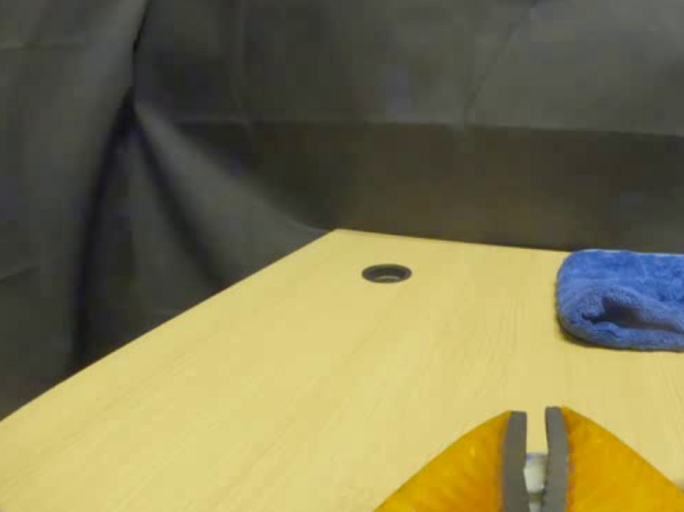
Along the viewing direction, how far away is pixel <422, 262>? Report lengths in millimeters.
568 mm
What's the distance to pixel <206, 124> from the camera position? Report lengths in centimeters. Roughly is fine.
69 cm
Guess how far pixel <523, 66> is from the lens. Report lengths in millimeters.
495 mm
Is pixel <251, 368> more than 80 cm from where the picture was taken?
no
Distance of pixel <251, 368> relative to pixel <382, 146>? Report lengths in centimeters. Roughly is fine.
40 cm
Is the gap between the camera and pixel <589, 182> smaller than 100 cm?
yes
